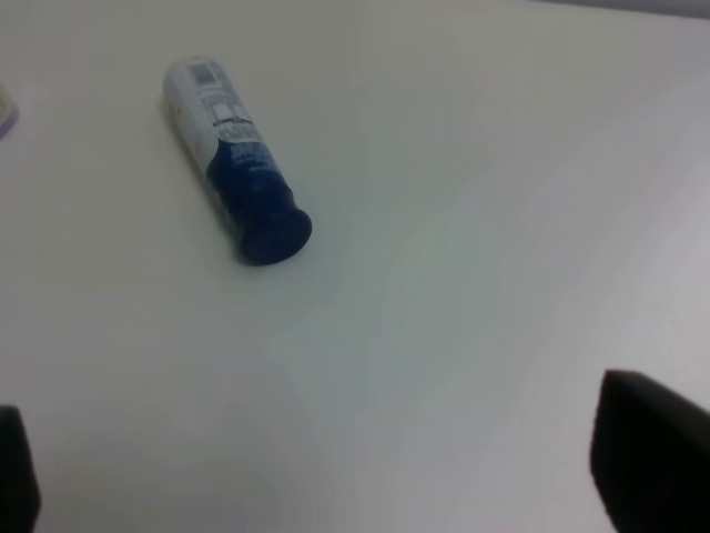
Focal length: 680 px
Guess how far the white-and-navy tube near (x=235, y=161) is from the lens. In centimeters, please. 44.7
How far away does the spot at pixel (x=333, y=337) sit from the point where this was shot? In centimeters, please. 42.6
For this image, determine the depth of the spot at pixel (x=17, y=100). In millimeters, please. 553
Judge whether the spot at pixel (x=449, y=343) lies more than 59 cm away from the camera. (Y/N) N.
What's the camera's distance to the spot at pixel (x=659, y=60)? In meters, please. 0.565
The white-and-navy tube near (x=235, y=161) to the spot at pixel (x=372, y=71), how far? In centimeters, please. 17.7
